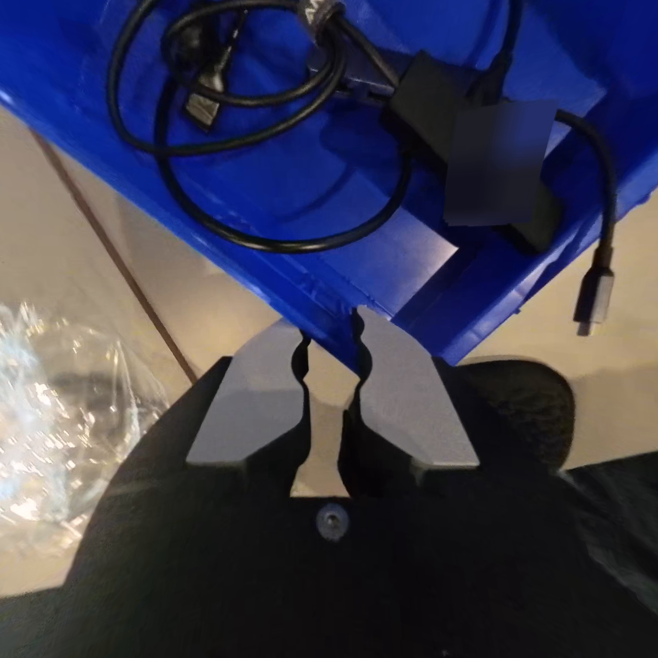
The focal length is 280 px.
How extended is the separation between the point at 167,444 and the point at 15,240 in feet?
0.827

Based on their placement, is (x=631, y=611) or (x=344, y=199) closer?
(x=344, y=199)

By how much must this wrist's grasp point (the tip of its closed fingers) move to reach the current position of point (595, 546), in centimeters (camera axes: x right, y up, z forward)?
(27.7, -23.6, 14.4)

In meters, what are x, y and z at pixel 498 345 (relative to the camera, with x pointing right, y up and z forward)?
(0.135, -0.013, 0.220)

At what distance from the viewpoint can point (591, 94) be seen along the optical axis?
14.9cm

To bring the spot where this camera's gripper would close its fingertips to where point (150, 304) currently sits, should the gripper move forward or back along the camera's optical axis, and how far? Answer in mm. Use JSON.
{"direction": "forward", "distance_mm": 73}

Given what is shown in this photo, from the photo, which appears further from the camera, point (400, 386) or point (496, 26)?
point (496, 26)

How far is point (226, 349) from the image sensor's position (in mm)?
230

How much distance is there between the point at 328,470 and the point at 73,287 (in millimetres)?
269

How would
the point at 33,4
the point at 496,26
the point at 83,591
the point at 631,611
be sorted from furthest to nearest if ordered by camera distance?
the point at 631,611, the point at 496,26, the point at 33,4, the point at 83,591

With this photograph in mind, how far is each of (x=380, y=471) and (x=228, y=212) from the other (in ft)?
0.472

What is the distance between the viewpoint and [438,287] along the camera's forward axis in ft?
0.629

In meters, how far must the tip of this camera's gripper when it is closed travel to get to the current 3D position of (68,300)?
0.218

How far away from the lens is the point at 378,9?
14.3 cm

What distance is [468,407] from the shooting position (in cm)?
7.7

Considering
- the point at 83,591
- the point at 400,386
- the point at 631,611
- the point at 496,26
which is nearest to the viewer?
the point at 83,591

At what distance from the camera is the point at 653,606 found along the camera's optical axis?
249 millimetres

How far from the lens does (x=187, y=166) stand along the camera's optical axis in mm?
155

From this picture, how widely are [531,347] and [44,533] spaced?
447 millimetres

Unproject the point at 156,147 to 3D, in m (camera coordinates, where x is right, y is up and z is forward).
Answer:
(-0.077, 0.081, 0.123)

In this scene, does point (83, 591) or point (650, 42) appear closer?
point (83, 591)

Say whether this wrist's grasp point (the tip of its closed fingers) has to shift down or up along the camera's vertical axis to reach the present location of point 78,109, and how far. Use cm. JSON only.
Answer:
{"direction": "up", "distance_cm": 8.3}

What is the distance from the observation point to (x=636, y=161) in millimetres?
128

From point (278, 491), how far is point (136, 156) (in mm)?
147

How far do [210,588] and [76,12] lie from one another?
0.754 ft

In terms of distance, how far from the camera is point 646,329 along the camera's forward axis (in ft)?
0.684

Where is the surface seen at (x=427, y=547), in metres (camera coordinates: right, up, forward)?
(0.017, -0.037, 0.047)
